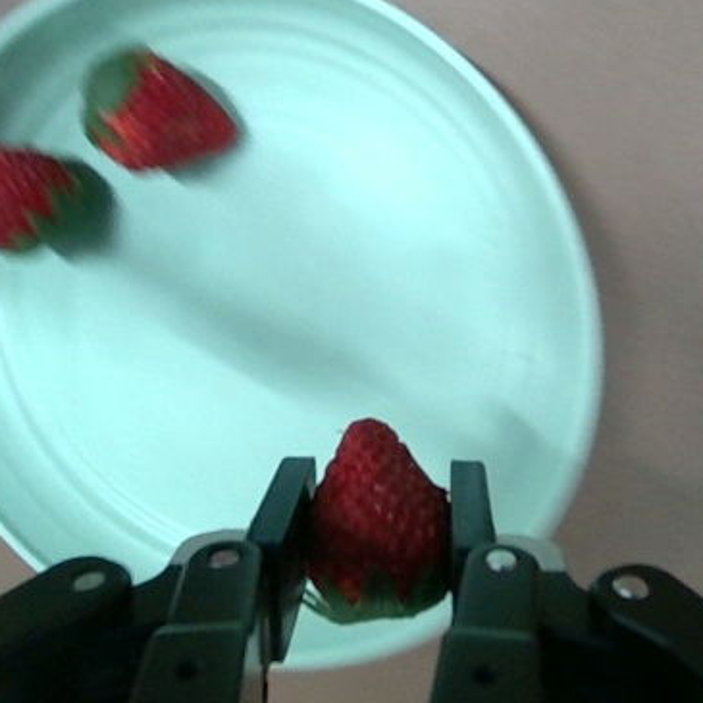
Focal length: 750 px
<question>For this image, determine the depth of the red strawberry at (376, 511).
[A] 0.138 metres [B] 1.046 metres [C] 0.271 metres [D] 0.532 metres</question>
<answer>[A]</answer>
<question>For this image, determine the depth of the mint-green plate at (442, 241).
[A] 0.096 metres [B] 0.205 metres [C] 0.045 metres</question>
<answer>[B]</answer>
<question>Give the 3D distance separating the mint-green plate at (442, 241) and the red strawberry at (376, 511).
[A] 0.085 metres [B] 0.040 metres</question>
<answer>[A]</answer>
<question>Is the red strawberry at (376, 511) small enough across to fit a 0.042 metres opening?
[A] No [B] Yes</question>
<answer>[B]</answer>
